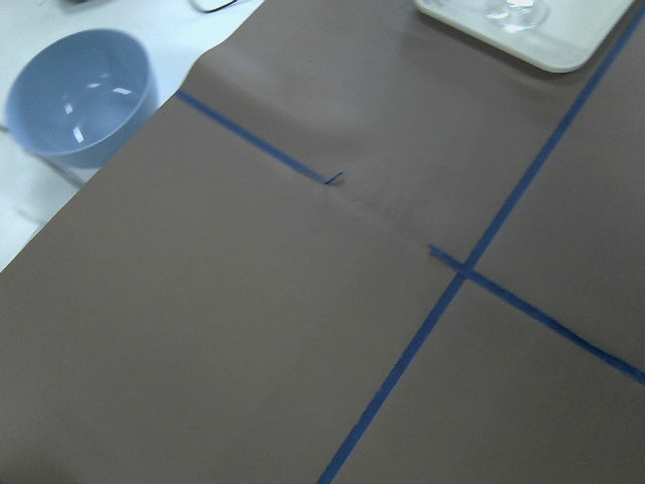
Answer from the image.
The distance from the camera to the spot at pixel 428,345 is 0.418 metres.
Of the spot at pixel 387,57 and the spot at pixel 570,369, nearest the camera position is the spot at pixel 570,369.
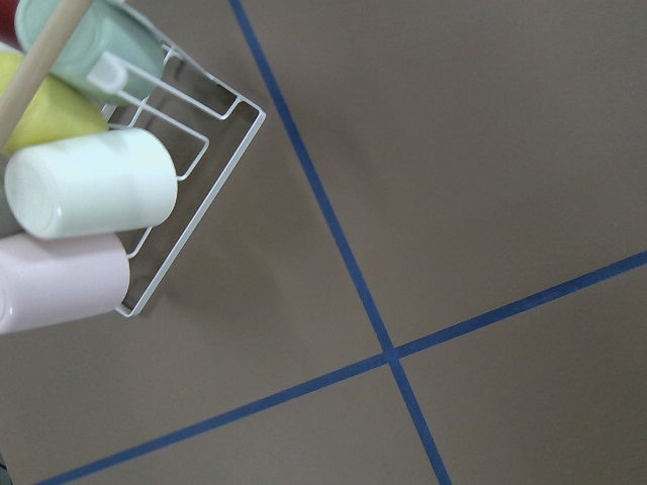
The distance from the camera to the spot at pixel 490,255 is 0.389 metres.
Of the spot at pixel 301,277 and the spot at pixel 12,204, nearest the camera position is the spot at pixel 12,204.
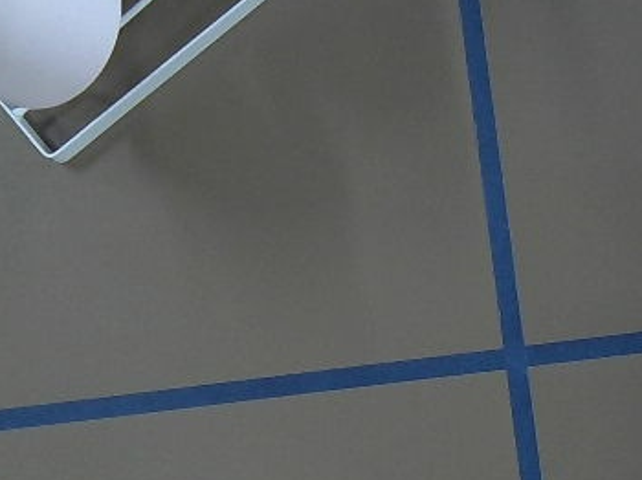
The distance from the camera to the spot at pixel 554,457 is 0.386 metres.
